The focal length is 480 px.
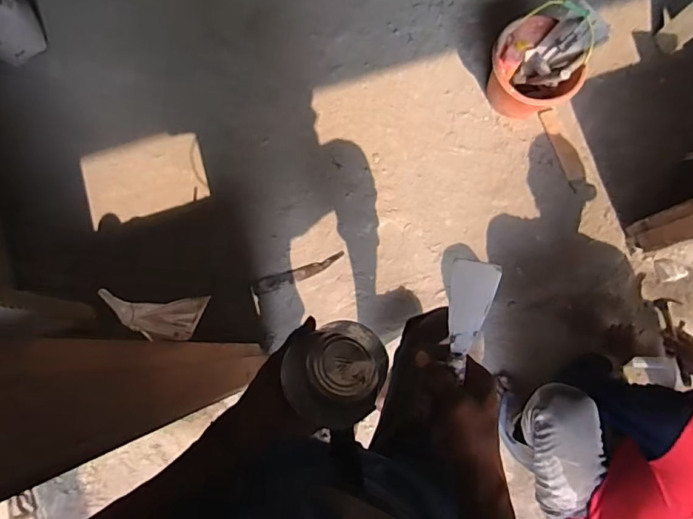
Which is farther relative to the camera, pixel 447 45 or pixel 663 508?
pixel 447 45

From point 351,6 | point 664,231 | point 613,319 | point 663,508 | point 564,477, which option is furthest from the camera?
point 351,6

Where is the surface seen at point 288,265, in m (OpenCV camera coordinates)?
(-0.185, 0.020, 1.521)

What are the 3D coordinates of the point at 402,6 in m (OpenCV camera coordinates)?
(0.194, -0.883, 1.689)

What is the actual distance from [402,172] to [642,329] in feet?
2.96

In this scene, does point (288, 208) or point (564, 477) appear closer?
point (564, 477)

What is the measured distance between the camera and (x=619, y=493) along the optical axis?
3.538 feet

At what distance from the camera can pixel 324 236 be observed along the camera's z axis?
153.9 centimetres

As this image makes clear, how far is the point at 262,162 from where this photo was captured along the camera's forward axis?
1553 mm

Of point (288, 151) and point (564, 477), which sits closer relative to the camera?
point (564, 477)

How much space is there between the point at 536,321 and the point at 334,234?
2.291 feet

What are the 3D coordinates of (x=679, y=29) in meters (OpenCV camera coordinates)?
(1.107, -0.765, 1.623)

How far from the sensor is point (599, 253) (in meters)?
1.55

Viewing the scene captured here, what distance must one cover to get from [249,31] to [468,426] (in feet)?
5.43

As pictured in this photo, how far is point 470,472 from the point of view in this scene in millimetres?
469

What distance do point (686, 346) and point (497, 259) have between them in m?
0.57

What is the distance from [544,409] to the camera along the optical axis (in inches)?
41.11

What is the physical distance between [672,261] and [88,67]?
206.8cm

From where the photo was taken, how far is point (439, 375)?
1.602 ft

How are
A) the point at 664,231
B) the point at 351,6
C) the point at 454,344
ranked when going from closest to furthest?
1. the point at 454,344
2. the point at 664,231
3. the point at 351,6

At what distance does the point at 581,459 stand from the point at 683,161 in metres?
1.02

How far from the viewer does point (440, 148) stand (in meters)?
1.59

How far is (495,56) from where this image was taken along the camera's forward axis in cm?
147.6
